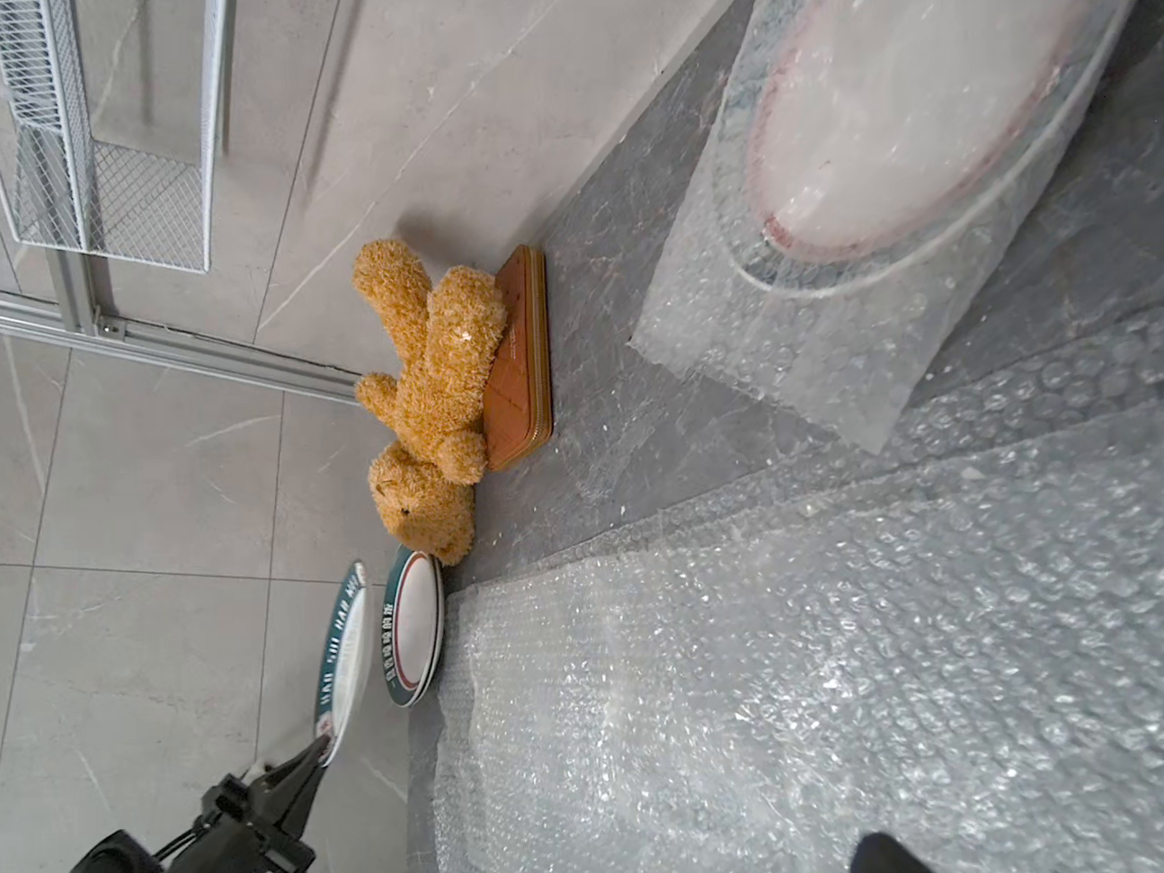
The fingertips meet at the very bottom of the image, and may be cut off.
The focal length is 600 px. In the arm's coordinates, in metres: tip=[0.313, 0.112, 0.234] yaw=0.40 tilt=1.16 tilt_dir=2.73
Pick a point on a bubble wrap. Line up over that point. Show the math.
Bubble wrap: at (1086, 653)
Spot straight below the gripper: (1106, 770)
Gap right in the image ≈ 0.000 m
Gap up in the image ≈ 0.037 m
Image right, in the arm's axes = (cos(yaw), sin(yaw)) = (cos(0.40), sin(0.40)) = (0.921, 0.389)
Image up, in the arm's axes = (-sin(yaw), cos(yaw)) = (-0.389, 0.921)
Move = gap right × image right + gap up × image up = 0.000 × (0.921, 0.389) + 0.037 × (-0.389, 0.921) = (-0.014, 0.034) m
Goal = tip + move = (0.313, 0.112) + (-0.014, 0.034) = (0.299, 0.146) m
Distance to move = √((-0.014)² + 0.034²) = 0.037 m
Lined up before the move (within 0.02 m)? 0.037 ≥ 0.02, so no
